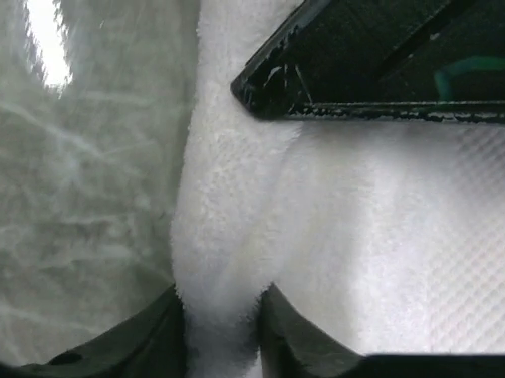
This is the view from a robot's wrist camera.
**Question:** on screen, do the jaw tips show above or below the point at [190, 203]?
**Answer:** below

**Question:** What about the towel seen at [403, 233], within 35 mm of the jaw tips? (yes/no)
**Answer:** no

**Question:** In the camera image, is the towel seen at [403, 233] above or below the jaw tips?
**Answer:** above

